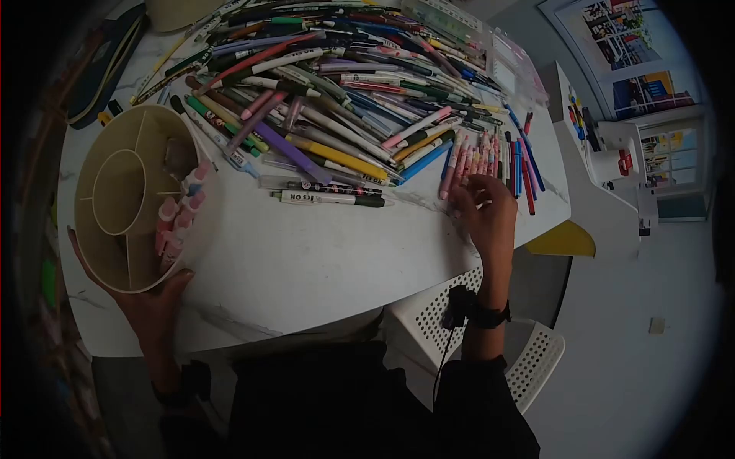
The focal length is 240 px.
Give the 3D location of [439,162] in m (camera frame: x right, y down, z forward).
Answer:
(0.096, -0.096, 0.324)

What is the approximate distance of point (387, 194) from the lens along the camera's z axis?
0.29m

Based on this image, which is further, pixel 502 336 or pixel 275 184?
pixel 502 336

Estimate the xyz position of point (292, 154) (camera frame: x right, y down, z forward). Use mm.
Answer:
(-84, -77, 226)

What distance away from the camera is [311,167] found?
23.3cm

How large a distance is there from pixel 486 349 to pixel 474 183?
25.5 centimetres

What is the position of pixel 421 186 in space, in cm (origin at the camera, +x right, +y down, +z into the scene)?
(6.6, -5.8, 31.2)

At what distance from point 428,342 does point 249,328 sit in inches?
23.42

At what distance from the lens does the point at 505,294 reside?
11.05 inches

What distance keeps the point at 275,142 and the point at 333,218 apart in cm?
10.7

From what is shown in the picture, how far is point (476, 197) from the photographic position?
0.33m

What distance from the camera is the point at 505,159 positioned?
0.38 m

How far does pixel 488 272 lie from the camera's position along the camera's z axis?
27.7 centimetres

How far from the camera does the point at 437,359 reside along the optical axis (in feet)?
2.27

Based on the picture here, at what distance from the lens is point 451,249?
330 millimetres

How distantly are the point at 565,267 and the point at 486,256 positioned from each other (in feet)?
8.22

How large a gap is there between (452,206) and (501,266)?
0.11 metres

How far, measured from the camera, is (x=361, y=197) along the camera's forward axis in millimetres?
269

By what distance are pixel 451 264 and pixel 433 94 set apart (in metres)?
0.26
